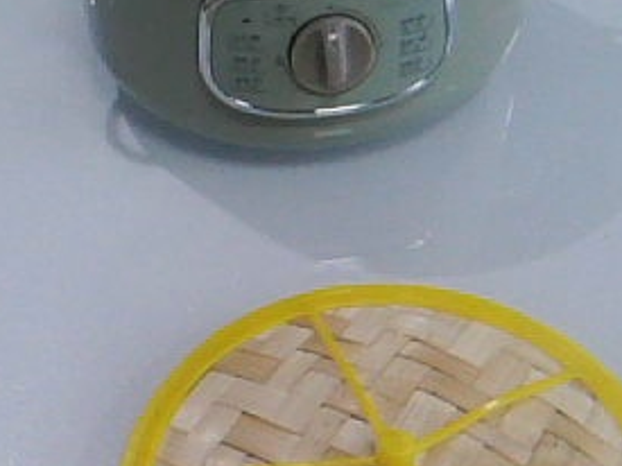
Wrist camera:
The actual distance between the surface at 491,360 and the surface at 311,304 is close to 8.4 cm.
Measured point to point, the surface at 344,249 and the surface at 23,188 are 17.9 cm apart.
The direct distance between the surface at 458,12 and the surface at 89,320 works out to 23.1 cm.
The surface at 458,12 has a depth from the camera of 55.0 cm.
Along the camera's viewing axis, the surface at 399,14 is 52.4 cm out.
